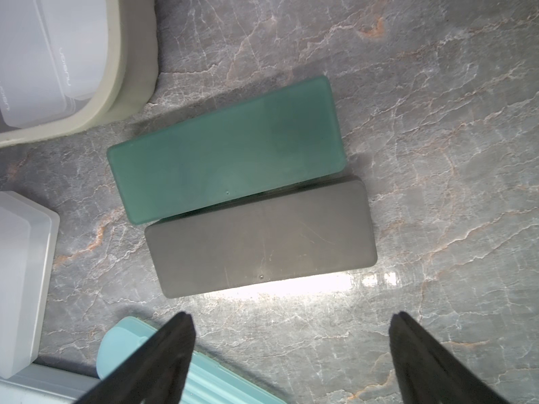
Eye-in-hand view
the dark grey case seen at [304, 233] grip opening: 64 mm
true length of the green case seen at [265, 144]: 187 mm
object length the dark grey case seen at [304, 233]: 188 mm
